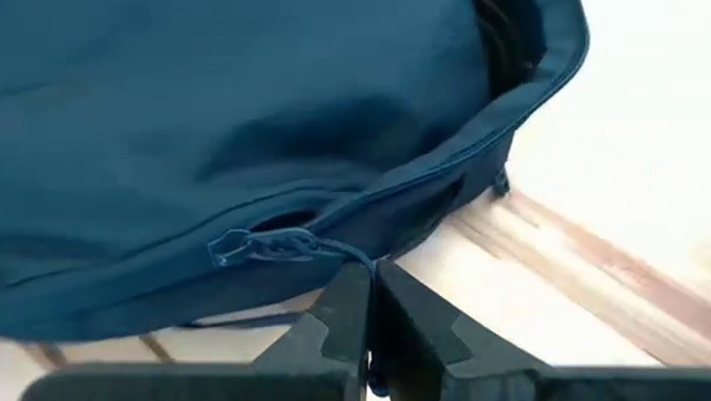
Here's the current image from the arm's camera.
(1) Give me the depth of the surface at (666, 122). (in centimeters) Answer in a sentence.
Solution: I'd estimate 32.3cm.
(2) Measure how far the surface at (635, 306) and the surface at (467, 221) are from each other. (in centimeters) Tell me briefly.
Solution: Close to 10.1cm.
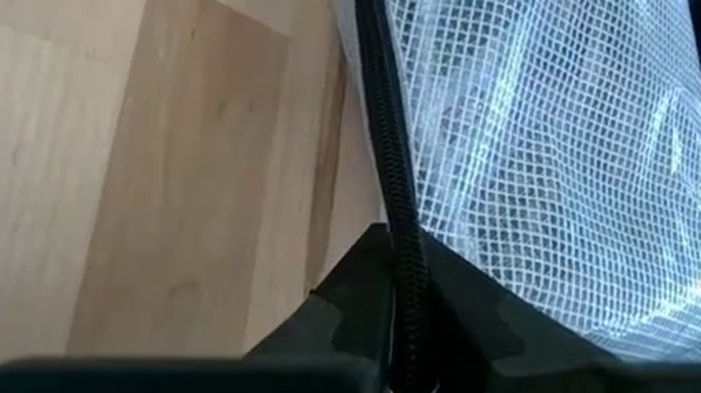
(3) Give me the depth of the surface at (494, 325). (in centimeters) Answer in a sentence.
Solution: I'd estimate 6.7cm.
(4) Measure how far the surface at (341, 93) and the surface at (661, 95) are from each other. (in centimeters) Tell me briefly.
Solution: Close to 10.8cm.
